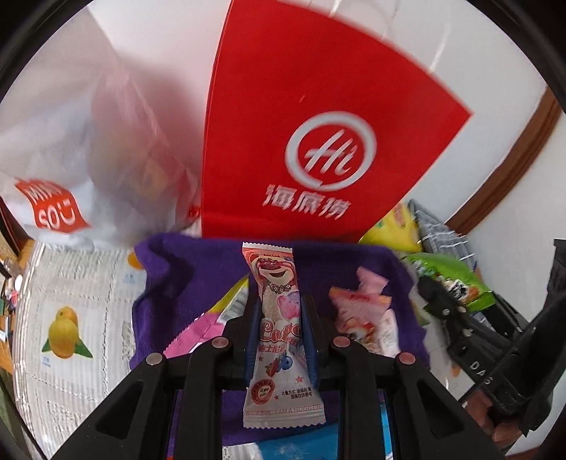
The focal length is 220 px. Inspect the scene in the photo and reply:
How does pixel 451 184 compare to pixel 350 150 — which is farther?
pixel 451 184

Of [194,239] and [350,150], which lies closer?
[350,150]

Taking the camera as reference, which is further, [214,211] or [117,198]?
[214,211]

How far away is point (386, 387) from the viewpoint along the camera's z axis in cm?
6.0

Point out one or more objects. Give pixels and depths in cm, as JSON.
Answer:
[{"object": "pink bear-print wrapper", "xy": [279, 317], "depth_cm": 10.4}]

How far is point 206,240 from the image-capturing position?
232 millimetres

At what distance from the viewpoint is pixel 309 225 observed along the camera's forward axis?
263 millimetres

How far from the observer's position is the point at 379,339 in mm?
237

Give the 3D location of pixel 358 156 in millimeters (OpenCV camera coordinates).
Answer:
(75, -84, 183)

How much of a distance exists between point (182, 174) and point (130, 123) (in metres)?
0.11

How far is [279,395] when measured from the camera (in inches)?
3.05

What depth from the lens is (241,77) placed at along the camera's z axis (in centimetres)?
11.6

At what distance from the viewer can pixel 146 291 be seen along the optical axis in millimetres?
168

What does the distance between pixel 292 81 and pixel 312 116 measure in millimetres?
34

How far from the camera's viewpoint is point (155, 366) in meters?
0.06

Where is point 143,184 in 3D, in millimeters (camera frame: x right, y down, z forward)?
(-128, -58, 171)

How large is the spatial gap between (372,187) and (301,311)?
0.17m

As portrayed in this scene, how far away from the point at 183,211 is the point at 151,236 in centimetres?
5.7
